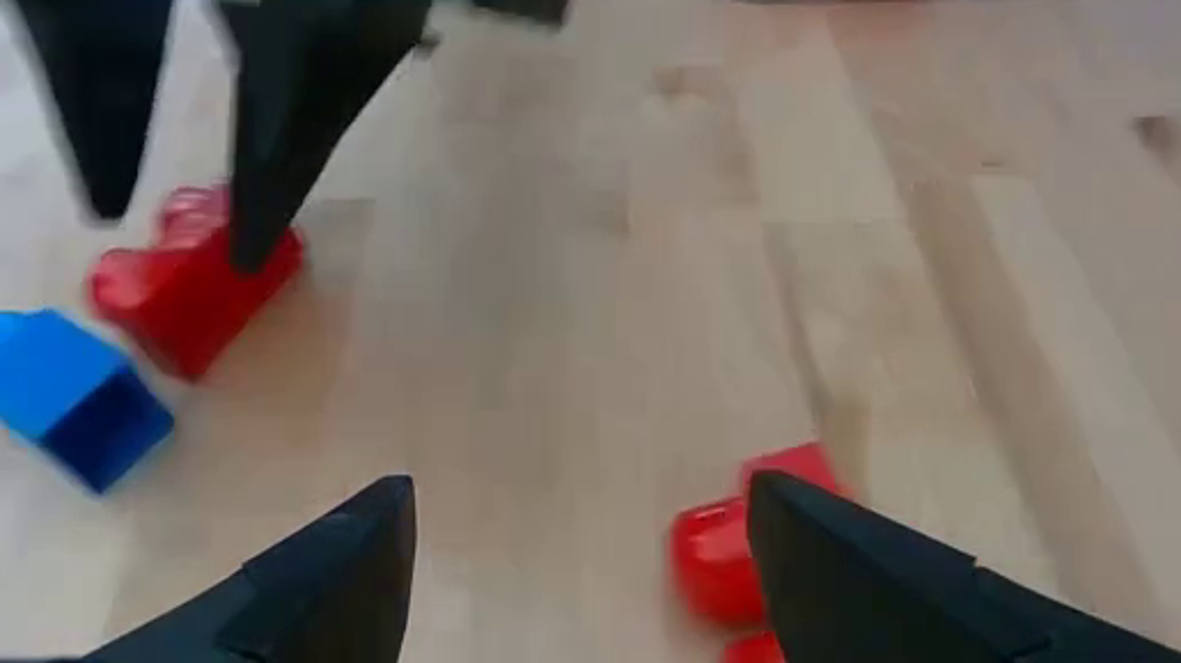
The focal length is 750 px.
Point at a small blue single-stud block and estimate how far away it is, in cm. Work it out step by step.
Location: (53, 381)
Edge pixels: (22, 435), (98, 340)
Apparent size = √((98 − 22)² + (435 − 340)²) = 122 px
Actual size ≈ 3.1 cm
Depth = focal length × actual size ÷ apparent size = 750 × 3.1 ÷ 122 = 19.1 cm
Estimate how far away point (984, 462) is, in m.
0.198
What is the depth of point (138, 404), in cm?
20.8
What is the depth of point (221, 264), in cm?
23.3
